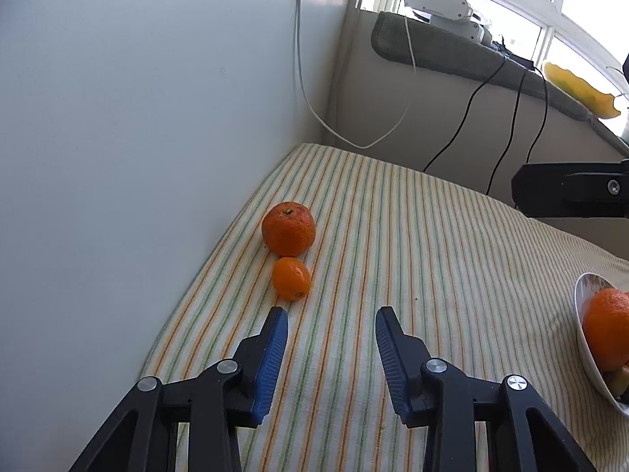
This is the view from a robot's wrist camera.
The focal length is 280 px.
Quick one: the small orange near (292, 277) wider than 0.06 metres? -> no
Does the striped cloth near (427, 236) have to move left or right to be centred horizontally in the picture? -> left
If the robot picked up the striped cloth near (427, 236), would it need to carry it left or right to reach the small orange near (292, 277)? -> left
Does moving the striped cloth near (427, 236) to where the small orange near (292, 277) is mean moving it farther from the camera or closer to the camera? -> closer
